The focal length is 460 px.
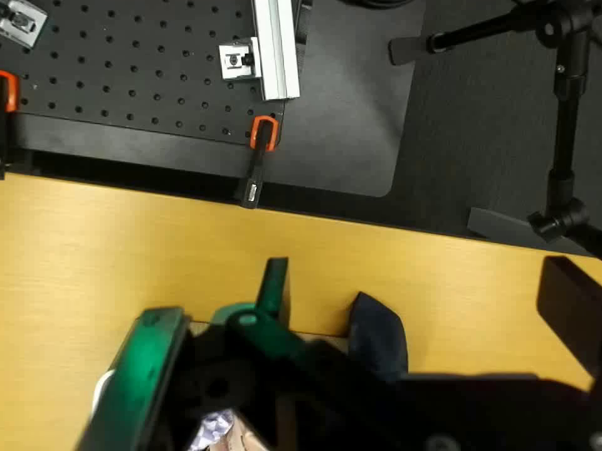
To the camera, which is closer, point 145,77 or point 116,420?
point 116,420

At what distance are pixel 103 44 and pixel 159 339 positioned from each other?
48.0 centimetres

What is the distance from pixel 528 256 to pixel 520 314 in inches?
4.12

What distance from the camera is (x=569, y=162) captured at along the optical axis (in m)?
0.430

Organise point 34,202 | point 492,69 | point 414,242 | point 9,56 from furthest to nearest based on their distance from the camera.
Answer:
point 492,69
point 414,242
point 34,202
point 9,56

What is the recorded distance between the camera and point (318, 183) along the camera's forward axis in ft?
1.927

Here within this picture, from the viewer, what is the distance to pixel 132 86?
0.513 m

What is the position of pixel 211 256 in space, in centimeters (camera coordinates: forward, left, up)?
(65.4, 12.4, -4.3)

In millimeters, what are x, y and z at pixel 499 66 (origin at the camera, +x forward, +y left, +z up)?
(1510, -671, 540)

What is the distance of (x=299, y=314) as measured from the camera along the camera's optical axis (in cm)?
69.8

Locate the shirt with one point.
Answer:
[236,435]

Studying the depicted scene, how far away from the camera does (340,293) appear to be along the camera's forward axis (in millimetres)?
702

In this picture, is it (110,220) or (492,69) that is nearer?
(110,220)

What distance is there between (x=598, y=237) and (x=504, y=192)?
1.257 meters

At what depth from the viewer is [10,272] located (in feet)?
2.023

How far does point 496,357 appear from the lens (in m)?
0.778

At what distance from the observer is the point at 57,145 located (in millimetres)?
523

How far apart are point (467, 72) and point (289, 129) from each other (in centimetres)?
115.9
